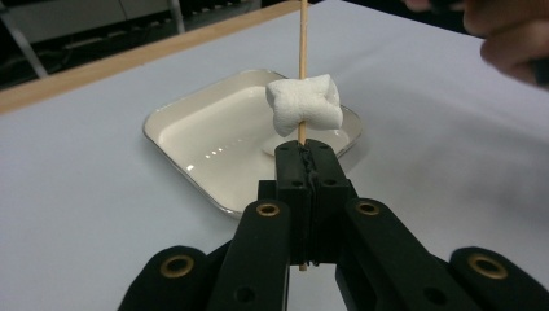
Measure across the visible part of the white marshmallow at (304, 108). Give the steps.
Real size ≈ 2.1 cm
Edges: (300, 79), (307, 125)
Size in the image = √((307 - 300)² + (125 - 79)²) = 47 px
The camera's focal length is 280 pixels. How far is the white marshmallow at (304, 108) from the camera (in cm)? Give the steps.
Depth = focal length × real size / size in the image = 280 × 2.1 / 47 = 12.5 cm
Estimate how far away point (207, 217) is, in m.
0.198
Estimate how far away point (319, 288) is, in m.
0.165
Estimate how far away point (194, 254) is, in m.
0.060
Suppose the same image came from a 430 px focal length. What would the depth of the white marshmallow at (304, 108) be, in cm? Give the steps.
Depth = focal length × real size / size in the image = 430 × 2.1 / 47 = 19.2 cm
